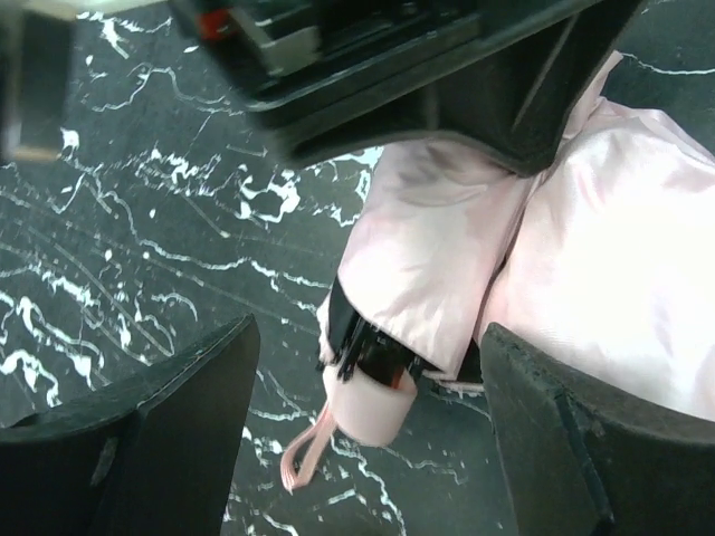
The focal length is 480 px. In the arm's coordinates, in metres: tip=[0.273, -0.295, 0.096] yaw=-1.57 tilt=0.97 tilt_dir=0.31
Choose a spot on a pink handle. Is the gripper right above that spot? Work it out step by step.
Pink handle: pixel (368, 404)
Spot straight below the gripper: (388, 325)
Gap right in the image: about -0.012 m
Gap up in the image: about -0.030 m
Image right, in the arm's axes = (cos(yaw), sin(yaw)) = (cos(-1.57), sin(-1.57)) = (0.001, -1.000)
Image up, in the arm's axes = (-sin(yaw), cos(yaw)) = (1.000, 0.001)
Move = gap right * image right + gap up * image up = -0.012 * (0.001, -1.000) + (-0.030) * (1.000, 0.001) = (-0.030, 0.012) m
New position = tip + move = (0.273, -0.295) + (-0.030, 0.012) = (0.243, -0.283) m
Distance to move = sqrt((-0.030)^2 + 0.012^2) = 0.032 m
Lined up (within 0.02 m)? 0.032 >= 0.02, so no
